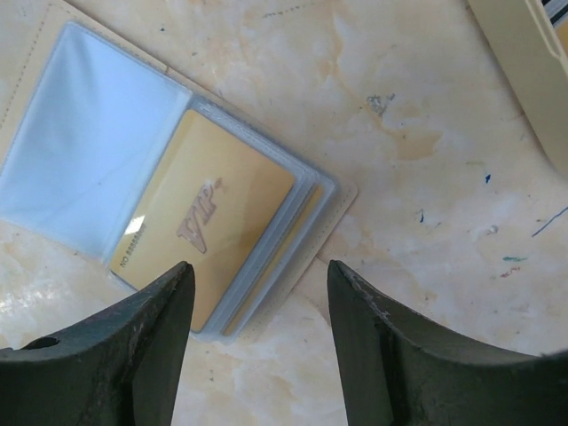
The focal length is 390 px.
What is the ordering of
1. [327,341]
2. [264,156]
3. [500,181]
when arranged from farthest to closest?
[327,341] → [500,181] → [264,156]

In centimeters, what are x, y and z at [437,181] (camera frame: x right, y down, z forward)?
(7.2, -1.5, 18.1)

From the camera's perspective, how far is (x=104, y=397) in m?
0.07

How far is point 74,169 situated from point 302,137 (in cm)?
10.5

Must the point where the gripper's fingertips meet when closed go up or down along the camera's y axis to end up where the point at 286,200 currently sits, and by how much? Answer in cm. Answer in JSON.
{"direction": "up", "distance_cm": 2.7}

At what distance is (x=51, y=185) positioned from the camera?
0.17m

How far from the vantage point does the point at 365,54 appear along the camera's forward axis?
0.17 meters

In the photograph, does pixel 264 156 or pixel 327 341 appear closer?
pixel 264 156

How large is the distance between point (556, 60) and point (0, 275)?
0.27 m

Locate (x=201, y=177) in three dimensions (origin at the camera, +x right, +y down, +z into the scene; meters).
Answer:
(-0.035, -0.015, 0.161)

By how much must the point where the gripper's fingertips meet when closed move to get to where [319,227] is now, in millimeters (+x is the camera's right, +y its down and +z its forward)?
(26, -14, 40)

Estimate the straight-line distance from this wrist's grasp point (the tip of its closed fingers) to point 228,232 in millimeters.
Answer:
25

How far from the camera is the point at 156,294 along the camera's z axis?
10.3 centimetres

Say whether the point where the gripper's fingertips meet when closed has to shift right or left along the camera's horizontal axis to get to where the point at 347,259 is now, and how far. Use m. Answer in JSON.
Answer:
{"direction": "right", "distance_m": 0.041}

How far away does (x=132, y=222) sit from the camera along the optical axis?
0.17 metres

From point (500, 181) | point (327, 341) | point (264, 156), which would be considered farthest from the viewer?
point (327, 341)

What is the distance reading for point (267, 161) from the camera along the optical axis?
0.16 m

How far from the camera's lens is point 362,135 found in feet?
0.58

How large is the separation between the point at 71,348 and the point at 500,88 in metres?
0.18

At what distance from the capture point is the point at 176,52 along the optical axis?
16.7 centimetres

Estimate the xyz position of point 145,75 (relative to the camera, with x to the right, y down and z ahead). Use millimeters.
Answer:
(-60, -59, 164)

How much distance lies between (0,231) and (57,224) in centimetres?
4.2

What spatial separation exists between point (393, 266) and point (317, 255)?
0.04 metres

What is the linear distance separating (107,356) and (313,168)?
131 millimetres

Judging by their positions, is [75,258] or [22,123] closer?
[22,123]

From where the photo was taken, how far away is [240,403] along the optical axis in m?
0.22

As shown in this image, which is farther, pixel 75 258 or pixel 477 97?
pixel 75 258
